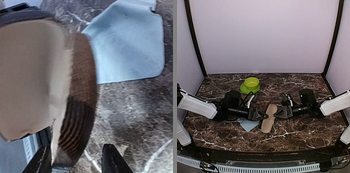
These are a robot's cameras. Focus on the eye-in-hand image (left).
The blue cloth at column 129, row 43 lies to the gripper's right.
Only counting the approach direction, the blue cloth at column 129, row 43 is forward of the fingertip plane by 15 cm.
